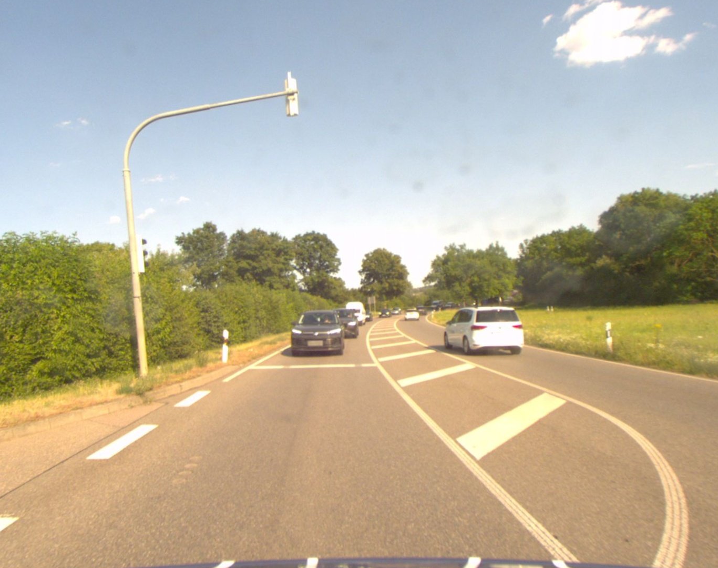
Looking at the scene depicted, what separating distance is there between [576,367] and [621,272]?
3131 inches

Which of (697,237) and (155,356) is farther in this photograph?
(697,237)

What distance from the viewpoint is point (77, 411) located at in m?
7.22

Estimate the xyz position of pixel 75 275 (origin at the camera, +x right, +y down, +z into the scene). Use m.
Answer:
(-6.73, -0.19, 10.72)

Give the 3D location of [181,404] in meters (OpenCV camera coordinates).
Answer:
(-3.41, 2.28, 8.62)

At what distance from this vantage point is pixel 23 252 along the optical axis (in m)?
10.1

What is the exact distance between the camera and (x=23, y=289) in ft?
32.3

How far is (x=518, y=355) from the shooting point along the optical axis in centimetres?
1428

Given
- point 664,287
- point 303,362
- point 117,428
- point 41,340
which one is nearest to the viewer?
point 117,428

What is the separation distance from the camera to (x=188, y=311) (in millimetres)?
17893

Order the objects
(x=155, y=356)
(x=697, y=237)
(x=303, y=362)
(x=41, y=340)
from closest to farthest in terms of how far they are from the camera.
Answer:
(x=41, y=340), (x=155, y=356), (x=303, y=362), (x=697, y=237)

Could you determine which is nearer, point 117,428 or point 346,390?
point 117,428

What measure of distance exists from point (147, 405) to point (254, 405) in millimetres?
1857

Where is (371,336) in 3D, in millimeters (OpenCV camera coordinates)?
(571, 3247, 29025)

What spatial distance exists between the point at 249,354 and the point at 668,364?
1331 centimetres

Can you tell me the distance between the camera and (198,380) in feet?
33.6

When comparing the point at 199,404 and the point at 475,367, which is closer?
the point at 199,404

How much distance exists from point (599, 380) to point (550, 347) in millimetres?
7691

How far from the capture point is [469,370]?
13.1 m

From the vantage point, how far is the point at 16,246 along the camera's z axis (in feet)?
33.9

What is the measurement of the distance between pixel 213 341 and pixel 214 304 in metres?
1.80

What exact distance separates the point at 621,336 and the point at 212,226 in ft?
233

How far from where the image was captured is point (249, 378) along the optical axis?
1190 cm
